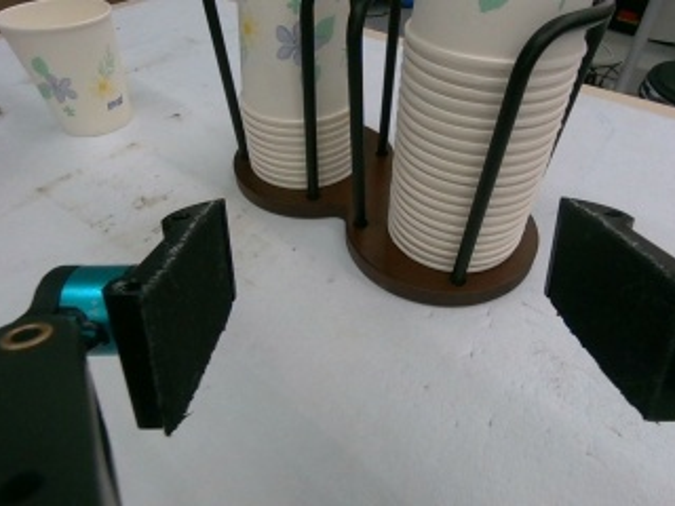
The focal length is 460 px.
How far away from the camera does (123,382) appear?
0.201m

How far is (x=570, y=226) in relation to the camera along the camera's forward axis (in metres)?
0.106

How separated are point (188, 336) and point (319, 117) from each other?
0.612ft

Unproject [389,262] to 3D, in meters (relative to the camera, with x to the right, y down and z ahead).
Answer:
(0.027, 0.005, 0.233)

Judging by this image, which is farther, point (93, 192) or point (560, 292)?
point (93, 192)

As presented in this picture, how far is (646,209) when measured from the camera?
0.278m

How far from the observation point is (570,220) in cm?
10.6

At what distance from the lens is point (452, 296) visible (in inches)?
8.67

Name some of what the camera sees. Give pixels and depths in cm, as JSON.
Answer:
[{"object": "holder", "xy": [427, 283], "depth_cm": 22.3}]

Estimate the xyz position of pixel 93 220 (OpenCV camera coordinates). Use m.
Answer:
(-0.147, -0.020, 0.282)

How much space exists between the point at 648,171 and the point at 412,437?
26.1cm

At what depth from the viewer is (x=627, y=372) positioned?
0.085 m

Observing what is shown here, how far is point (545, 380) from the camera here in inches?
7.70

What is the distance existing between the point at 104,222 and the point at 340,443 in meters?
0.196

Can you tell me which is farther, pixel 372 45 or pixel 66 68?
pixel 372 45

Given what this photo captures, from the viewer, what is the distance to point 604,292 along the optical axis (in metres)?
0.092

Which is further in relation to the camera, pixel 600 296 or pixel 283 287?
pixel 283 287

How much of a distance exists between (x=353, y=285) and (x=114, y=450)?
126mm
